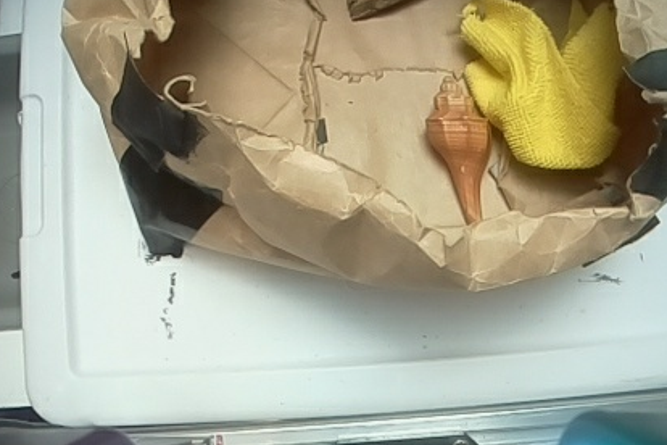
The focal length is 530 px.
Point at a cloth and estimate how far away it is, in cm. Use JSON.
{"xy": [546, 83], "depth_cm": 25.2}
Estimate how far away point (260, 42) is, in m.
0.285
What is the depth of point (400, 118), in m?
0.284
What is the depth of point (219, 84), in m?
0.283
